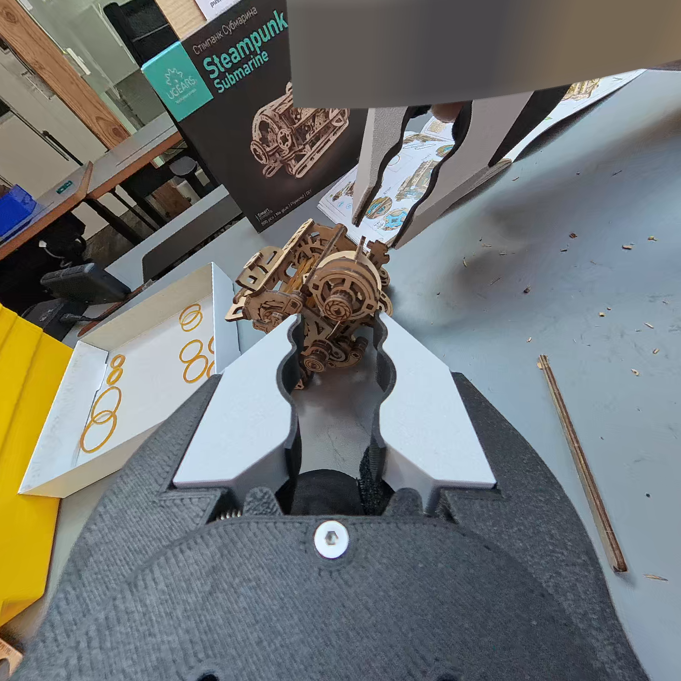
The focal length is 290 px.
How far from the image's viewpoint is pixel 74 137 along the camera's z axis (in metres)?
3.15

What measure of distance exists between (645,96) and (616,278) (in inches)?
8.18

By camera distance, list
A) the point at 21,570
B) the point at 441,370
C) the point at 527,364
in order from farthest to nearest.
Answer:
1. the point at 21,570
2. the point at 527,364
3. the point at 441,370

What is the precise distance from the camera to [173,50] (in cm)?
24.0

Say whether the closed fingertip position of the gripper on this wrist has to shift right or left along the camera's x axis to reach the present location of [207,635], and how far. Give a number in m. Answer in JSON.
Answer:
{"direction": "left", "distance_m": 0.018}

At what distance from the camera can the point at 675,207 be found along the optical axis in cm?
18.2

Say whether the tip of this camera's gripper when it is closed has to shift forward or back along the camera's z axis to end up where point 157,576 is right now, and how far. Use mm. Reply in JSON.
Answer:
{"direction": "back", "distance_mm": 107}

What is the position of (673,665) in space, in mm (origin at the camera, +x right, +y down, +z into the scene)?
(113, 110, 97)

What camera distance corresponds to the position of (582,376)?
0.15 metres

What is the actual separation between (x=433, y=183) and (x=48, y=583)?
0.38 meters

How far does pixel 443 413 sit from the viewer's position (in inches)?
3.12

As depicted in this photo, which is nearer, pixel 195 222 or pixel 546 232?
pixel 546 232

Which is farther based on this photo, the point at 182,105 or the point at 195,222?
the point at 195,222

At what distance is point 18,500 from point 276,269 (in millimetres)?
273

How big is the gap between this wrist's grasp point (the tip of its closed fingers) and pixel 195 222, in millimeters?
441

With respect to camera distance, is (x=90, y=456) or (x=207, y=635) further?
(x=90, y=456)

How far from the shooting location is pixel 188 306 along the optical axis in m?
0.34

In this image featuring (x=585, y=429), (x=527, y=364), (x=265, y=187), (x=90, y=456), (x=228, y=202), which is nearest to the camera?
(x=585, y=429)

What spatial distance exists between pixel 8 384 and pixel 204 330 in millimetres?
174

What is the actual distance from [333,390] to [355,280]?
0.10m

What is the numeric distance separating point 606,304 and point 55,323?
624 mm

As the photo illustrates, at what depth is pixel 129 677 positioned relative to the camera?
37mm

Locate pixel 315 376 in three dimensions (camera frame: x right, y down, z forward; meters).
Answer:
(-0.019, 0.027, 0.218)

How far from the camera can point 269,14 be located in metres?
0.25

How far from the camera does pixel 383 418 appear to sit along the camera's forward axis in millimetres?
78

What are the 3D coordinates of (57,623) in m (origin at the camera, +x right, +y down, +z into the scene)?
(-0.044, 0.044, 0.044)

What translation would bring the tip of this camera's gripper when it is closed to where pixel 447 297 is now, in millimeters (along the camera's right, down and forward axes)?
(80, -18, 59)
